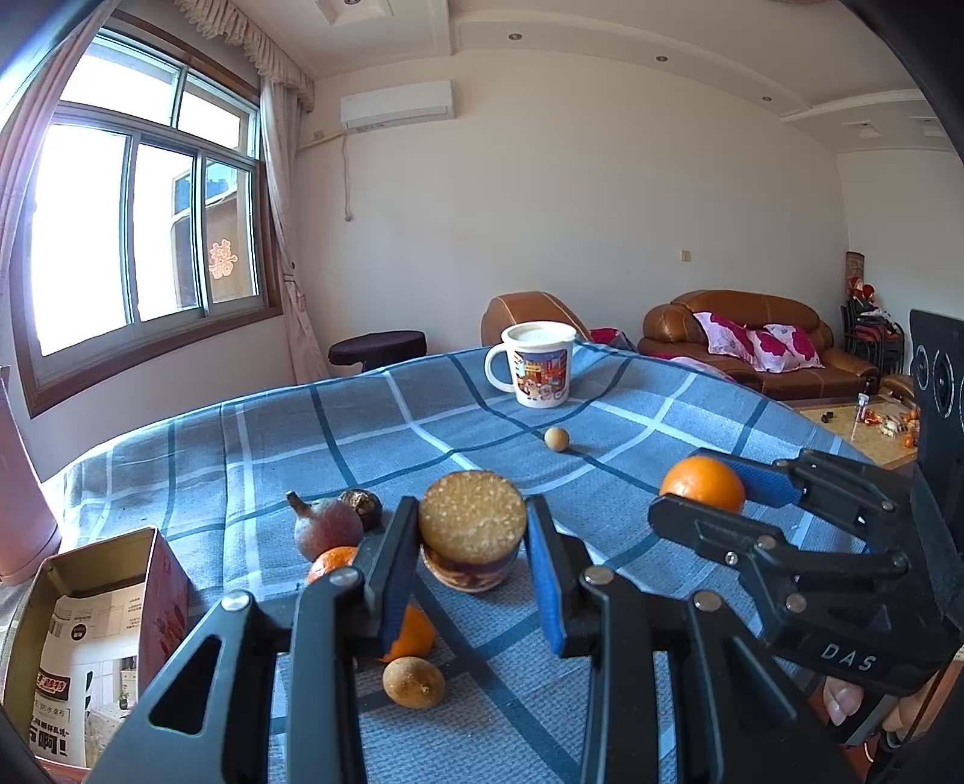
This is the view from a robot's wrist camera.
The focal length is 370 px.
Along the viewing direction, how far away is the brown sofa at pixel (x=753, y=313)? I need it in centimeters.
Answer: 217.1 cm.
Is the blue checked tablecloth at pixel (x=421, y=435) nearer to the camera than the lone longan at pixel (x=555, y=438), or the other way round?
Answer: The lone longan is closest.
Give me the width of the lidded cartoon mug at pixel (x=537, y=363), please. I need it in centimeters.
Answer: Looks like 11.7 cm.
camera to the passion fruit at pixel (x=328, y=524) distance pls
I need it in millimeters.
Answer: 217 mm or so.
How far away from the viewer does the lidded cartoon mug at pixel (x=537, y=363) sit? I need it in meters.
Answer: I'd estimate 0.455 m.
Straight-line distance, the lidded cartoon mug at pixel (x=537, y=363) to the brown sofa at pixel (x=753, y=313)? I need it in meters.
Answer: That's roughly 2.811 m.
